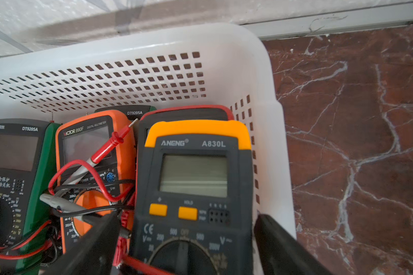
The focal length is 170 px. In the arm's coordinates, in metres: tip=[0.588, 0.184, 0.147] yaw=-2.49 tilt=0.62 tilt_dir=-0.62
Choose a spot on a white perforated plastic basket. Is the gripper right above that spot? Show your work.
White perforated plastic basket: at (131, 49)
Spot straight below the gripper: (185, 221)
Gap right in the picture ≈ -0.055 m
Gap up in the picture ≈ 0.115 m
Picture right, in the arm's axes = (cos(yaw), sin(yaw)) = (cos(-2.49), sin(-2.49)) = (-0.795, -0.606)
Picture up, in the arm's axes = (-sin(yaw), cos(yaw)) = (0.606, -0.795)
Move = gap right · picture right + gap up · picture up = -0.055 · (-0.795, -0.606) + 0.115 · (0.606, -0.795) = (0.113, -0.058) m
Target = tip + move = (0.588, 0.184) + (0.113, -0.058) = (0.701, 0.126) m
Distance to move = √(0.113² + (-0.058)²) = 0.127 m
Lined up (within 0.02 m)? 0.127 ≥ 0.02, so no
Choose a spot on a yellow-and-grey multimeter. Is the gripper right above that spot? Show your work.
Yellow-and-grey multimeter: at (195, 175)
Spot straight below the gripper: (185, 221)
Gap right in the picture ≈ 0.004 m
Gap up in the picture ≈ 0.022 m
Picture right, in the arm's axes = (cos(yaw), sin(yaw)) = (cos(-2.49), sin(-2.49)) = (-0.795, -0.606)
Picture up, in the arm's axes = (-sin(yaw), cos(yaw)) = (0.606, -0.795)
Move = gap right · picture right + gap up · picture up = 0.004 · (-0.795, -0.606) + 0.022 · (0.606, -0.795) = (0.010, -0.020) m
Target = tip + move = (0.588, 0.184) + (0.010, -0.020) = (0.598, 0.164) m
Distance to move = √(0.010² + (-0.020)²) = 0.022 m
Lined up (within 0.02 m)? 0.022 ≥ 0.02, so no
